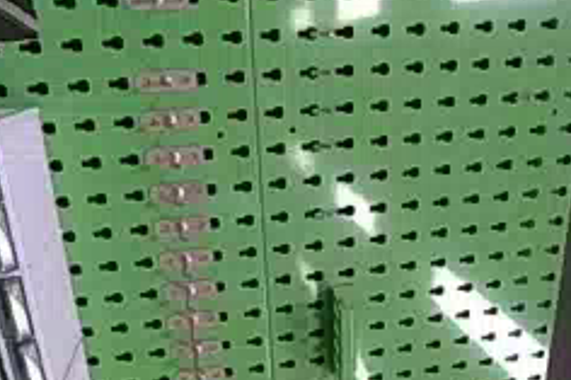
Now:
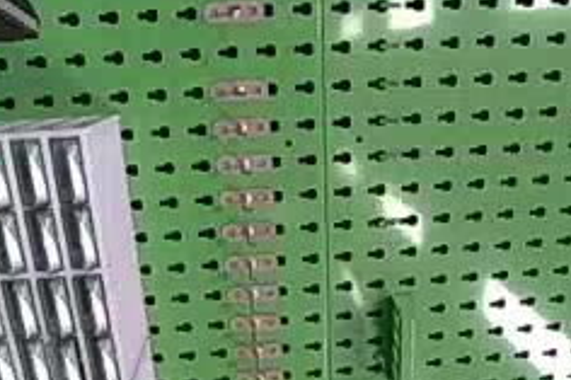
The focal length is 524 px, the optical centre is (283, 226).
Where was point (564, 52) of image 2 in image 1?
[492, 40]
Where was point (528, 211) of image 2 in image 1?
[462, 199]
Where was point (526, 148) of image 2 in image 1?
[458, 136]
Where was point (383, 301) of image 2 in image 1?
[323, 293]
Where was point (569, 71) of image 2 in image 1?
[498, 59]
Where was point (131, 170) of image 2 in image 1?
[55, 166]
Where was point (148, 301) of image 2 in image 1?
[80, 302]
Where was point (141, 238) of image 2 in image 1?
[69, 237]
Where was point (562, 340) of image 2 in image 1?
[499, 323]
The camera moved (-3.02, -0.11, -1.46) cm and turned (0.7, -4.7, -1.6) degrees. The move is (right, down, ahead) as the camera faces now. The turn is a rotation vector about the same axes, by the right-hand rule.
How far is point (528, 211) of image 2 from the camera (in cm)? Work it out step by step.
In image 1: (462, 199)
Lens distortion: small
Without the rotation = (462, 199) rotated by (-0.7, 4.7, 1.6) degrees = (512, 210)
Shift in x = 512 - 528 = -16 px
Pixels from centre = 512 - 283 = 229 px
Depth = (focal length * move right - pixels from centre * move ahead) / shift = (524 * (-3.02) - 229 * (-1.46)) / (-16) = (-1582.48 - (-334.34)) / (-16) = -1248.14 / (-16) = 78.0 cm
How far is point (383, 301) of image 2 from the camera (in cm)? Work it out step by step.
In image 1: (323, 293)
Lens distortion: small
Without the rotation = (323, 293) rotated by (-0.7, 4.7, 1.6) degrees = (365, 302)
Shift in x = 365 - 383 = -18 px
Pixels from centre = 365 - 283 = 82 px
Depth = (focal length * move right - pixels from centre * move ahead) / shift = (524 * (-3.02) - 82 * (-1.46)) / (-18) = (-1582.48 - (-119.72)) / (-18) = -1462.76 / (-18) = 81.3 cm
